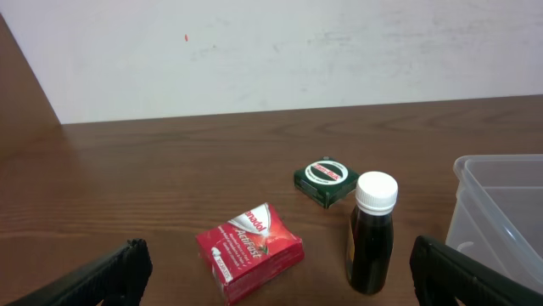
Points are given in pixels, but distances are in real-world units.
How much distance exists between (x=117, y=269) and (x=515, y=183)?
1.091 ft

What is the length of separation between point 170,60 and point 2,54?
336 mm

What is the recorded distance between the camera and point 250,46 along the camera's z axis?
562 mm

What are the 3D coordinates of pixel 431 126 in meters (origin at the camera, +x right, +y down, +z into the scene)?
(0.289, -0.050, 0.502)

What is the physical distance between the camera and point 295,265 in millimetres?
283

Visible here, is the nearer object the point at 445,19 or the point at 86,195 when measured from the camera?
the point at 86,195

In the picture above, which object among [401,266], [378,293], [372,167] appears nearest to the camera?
[378,293]

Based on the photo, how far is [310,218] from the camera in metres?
0.336

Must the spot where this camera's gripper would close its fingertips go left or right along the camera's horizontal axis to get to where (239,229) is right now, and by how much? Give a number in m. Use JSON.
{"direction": "left", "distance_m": 0.034}

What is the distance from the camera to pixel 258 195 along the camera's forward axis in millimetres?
383

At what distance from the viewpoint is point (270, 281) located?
0.270 metres

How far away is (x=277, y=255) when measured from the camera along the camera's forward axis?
25.9 cm

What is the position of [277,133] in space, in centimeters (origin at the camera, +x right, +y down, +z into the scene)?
(0.6, -4.0, 53.4)

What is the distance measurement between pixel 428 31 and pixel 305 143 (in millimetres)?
325

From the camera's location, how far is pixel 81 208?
0.393 metres

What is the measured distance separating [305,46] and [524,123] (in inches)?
16.55

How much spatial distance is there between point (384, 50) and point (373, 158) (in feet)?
0.828

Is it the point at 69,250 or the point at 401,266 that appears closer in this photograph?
the point at 401,266

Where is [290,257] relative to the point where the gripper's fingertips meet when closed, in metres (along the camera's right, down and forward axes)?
(0.018, 0.070, 0.178)

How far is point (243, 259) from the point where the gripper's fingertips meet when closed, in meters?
0.172

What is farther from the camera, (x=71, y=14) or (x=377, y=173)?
(x=71, y=14)

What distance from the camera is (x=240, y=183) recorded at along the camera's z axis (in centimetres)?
41.1

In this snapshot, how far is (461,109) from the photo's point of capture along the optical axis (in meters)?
0.551

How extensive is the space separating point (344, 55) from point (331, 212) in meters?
0.356

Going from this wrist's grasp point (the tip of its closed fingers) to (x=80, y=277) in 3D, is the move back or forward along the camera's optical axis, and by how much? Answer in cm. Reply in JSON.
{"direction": "back", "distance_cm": 3.0}

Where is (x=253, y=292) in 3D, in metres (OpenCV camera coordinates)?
(-0.020, 0.132, 0.261)

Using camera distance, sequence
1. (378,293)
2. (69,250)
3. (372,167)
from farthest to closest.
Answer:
(372,167) > (69,250) > (378,293)
